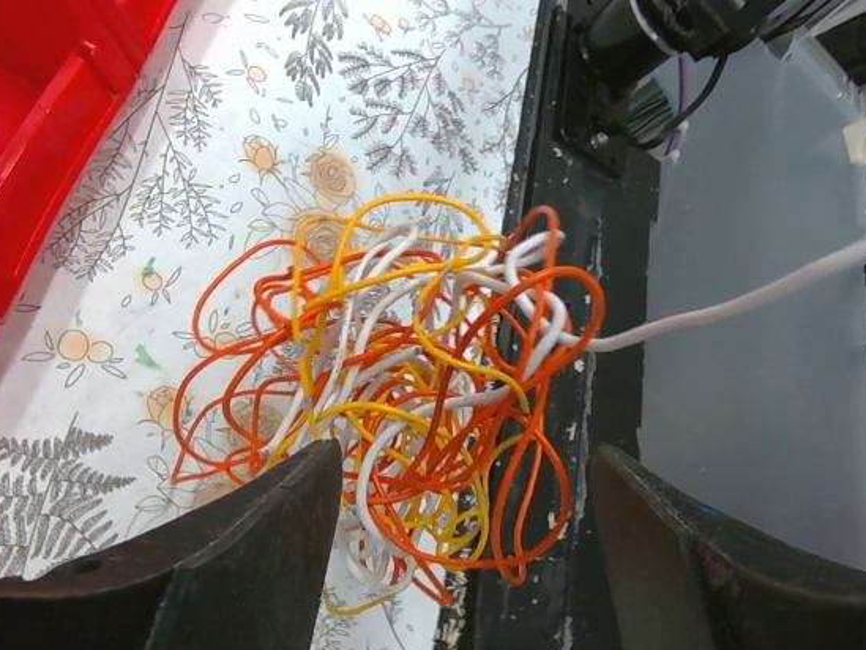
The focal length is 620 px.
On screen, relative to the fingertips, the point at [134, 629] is lower.
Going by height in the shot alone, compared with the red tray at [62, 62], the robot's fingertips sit lower.
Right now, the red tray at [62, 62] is 9.4 in from the gripper tips.
